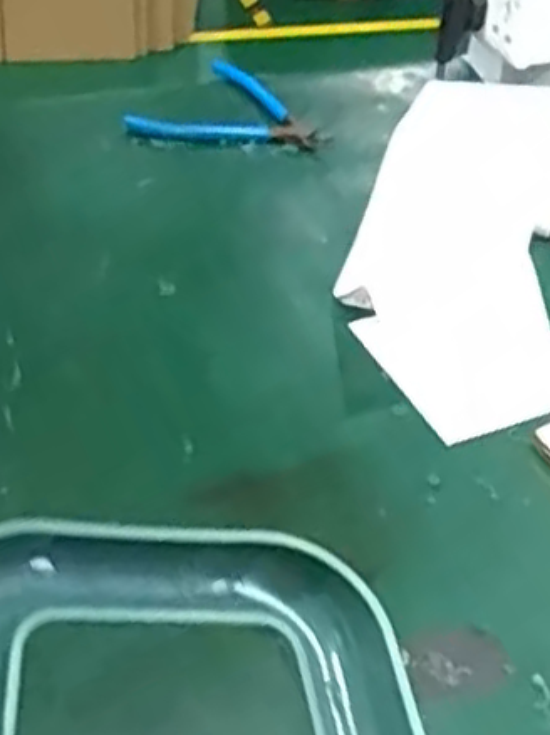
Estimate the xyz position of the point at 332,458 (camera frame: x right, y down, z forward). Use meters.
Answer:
(0.028, 0.043, 0.523)

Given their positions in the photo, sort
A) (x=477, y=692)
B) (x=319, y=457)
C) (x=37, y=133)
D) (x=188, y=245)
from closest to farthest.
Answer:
(x=477, y=692)
(x=319, y=457)
(x=188, y=245)
(x=37, y=133)

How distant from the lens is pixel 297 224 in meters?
0.675

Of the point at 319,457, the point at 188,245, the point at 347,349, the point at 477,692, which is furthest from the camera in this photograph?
the point at 188,245

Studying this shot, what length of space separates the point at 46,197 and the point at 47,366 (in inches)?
6.07

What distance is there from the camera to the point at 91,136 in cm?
74.0

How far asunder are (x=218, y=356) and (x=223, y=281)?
0.063 metres

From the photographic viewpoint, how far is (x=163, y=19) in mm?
2681

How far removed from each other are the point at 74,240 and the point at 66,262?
0.074 feet

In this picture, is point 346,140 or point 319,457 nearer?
point 319,457

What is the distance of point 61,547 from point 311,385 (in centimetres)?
30.2

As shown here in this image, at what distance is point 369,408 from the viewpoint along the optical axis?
0.549 m

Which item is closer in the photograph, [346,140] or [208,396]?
[208,396]

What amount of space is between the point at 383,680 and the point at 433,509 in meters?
0.246

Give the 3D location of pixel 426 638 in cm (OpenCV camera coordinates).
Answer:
(6.2, 10.9, 45.1)

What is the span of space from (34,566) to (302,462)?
268 millimetres

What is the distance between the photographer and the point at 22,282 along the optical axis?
609 millimetres

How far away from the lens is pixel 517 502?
50.9 cm

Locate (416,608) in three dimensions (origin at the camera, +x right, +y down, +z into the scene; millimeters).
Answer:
(60, 100, 464)

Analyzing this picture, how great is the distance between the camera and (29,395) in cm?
55.1

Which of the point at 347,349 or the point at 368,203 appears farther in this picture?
the point at 368,203

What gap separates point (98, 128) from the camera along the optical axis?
756 mm

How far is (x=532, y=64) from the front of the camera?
2.548ft
